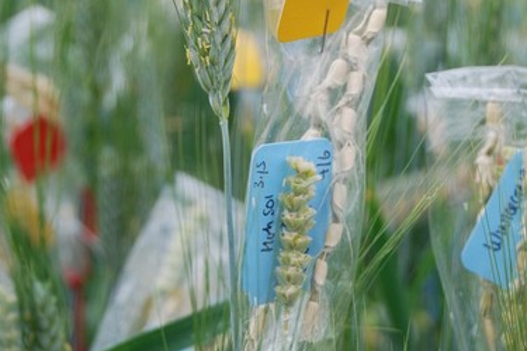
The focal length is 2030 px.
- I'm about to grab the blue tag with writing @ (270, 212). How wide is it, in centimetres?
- 3.2 cm.
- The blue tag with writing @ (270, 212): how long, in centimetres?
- 6.3 cm.
